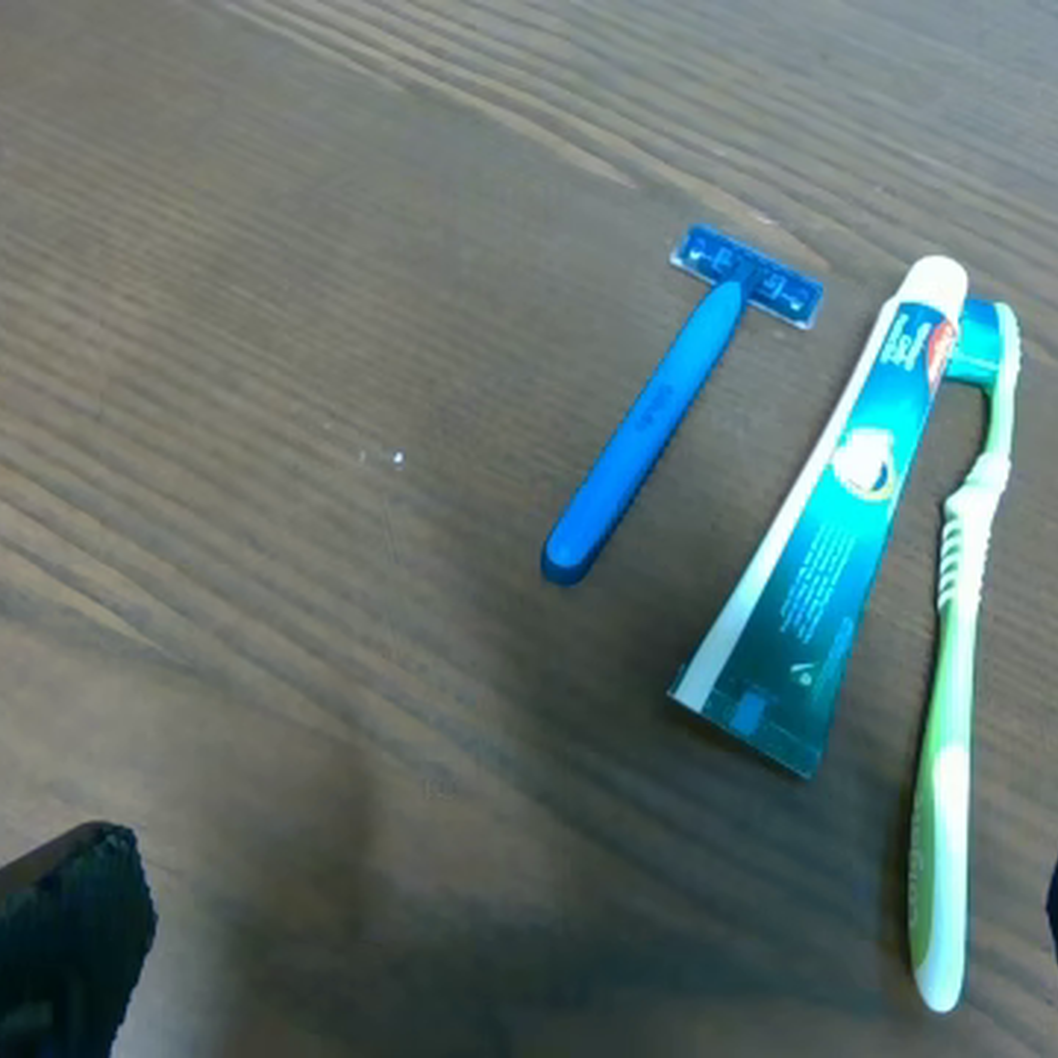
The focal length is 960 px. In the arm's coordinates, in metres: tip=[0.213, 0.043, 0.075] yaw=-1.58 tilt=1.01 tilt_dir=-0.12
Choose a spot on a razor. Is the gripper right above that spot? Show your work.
Razor: pixel (642, 442)
Where the gripper would land: (486, 973)
Error right in the image ≈ 0.030 m
Error up in the image ≈ 0.115 m
Image right, in the arm's axes = (cos(yaw), sin(yaw)) = (cos(-1.58), sin(-1.58)) = (-0.009, -1.000)
Image up, in the arm's axes = (-sin(yaw), cos(yaw)) = (1.000, -0.009)
Move = error right * image right + error up * image up = 0.030 * (-0.009, -1.000) + 0.115 * (1.000, -0.009) = (0.115, -0.031) m
New position = tip + move = (0.213, 0.043) + (0.115, -0.031) = (0.328, 0.012) m
Length of the move = sqrt(0.115^2 + (-0.031)^2) = 0.119 m
Lined up (within 0.02 m)? 0.119 >= 0.02, so no
